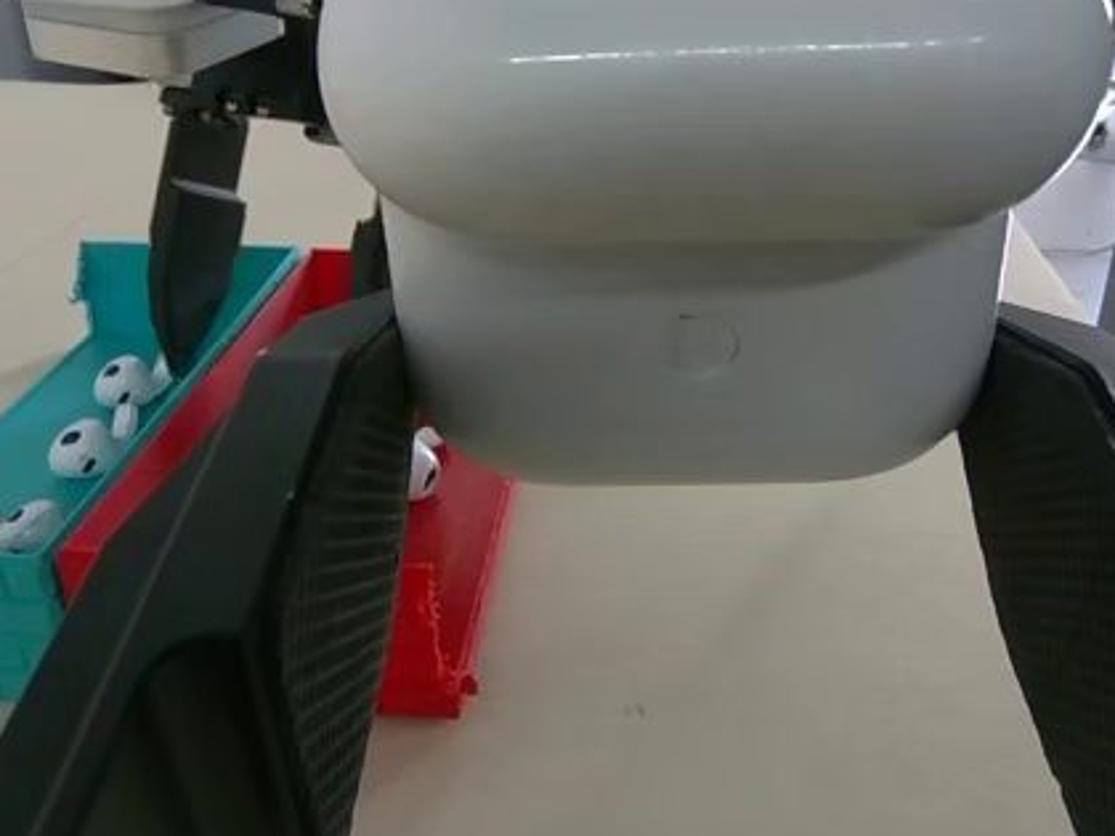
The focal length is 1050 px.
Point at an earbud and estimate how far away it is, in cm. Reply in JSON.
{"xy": [80, 455], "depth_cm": 29.4}
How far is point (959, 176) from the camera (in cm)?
7.1
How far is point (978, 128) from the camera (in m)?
0.070
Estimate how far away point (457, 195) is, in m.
0.074
